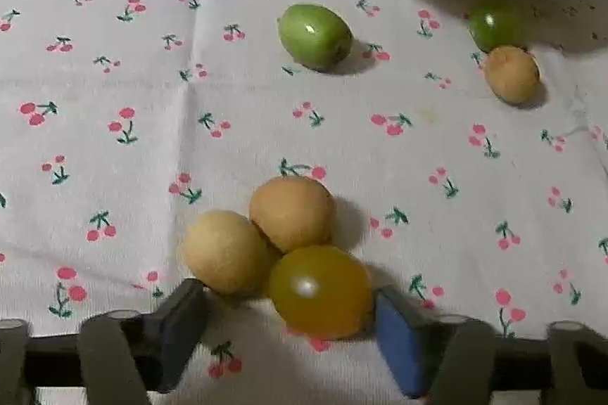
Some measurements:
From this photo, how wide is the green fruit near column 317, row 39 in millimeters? 27 mm
